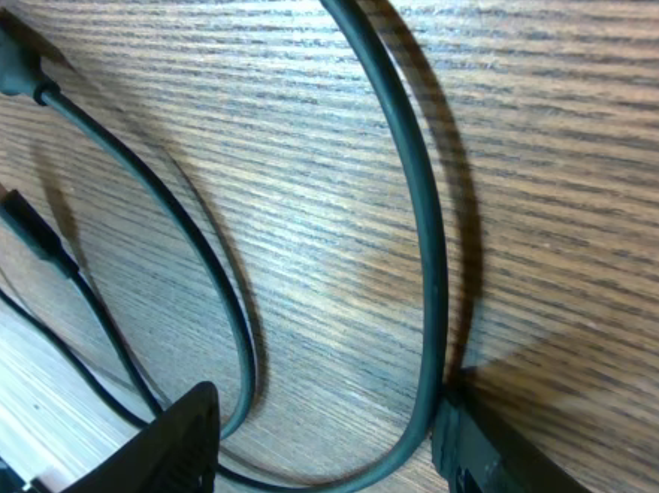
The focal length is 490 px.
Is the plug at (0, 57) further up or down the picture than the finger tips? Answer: In the picture, the plug at (0, 57) appears further up.
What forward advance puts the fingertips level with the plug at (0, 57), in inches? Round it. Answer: 2 inches ahead.
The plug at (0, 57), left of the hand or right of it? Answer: Left.
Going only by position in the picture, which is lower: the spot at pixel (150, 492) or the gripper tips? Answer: The spot at pixel (150, 492) is lower in the picture.
